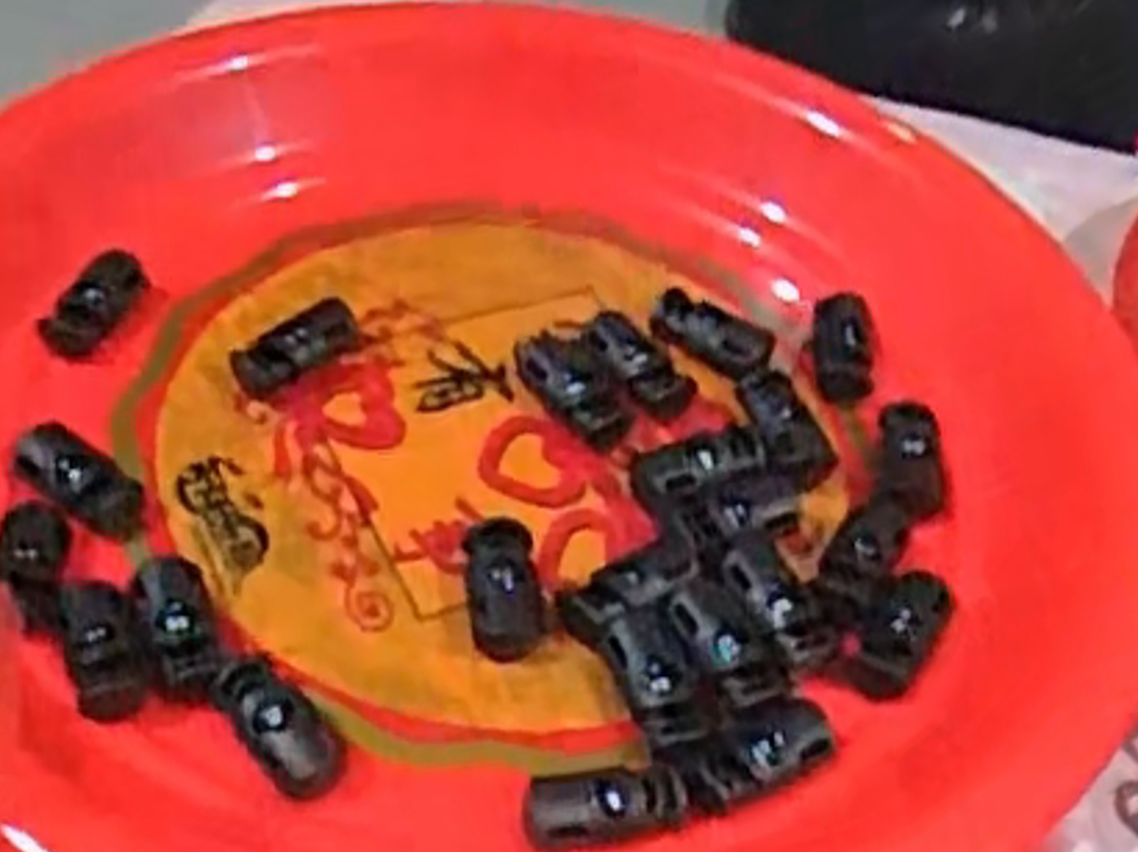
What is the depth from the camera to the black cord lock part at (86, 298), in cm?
34.2
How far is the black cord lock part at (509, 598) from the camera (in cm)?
30.1
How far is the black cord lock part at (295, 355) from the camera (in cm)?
33.7
